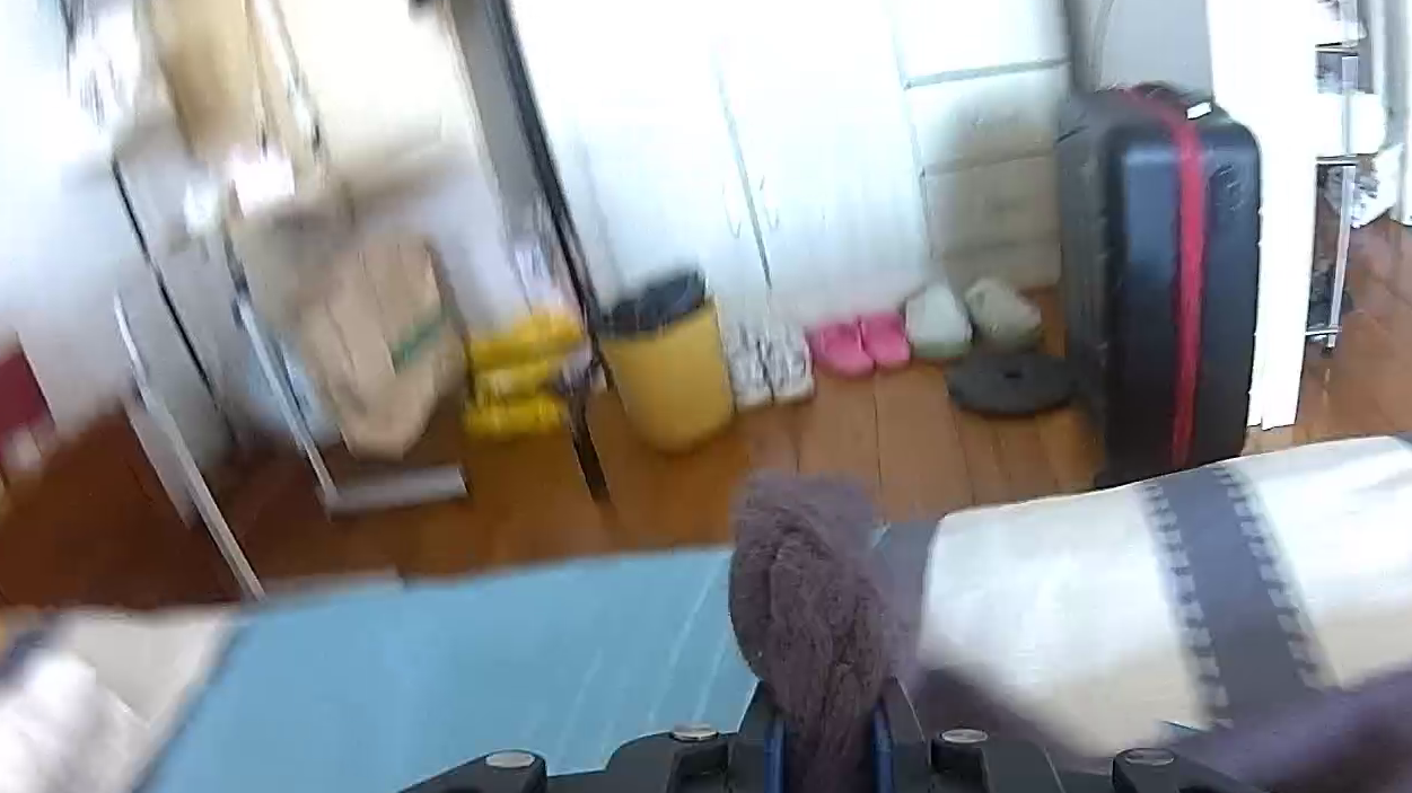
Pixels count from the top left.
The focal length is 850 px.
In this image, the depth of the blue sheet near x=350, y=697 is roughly 46.3 centimetres.
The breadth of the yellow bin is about 19.8 centimetres.
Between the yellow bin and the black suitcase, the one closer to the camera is the black suitcase.
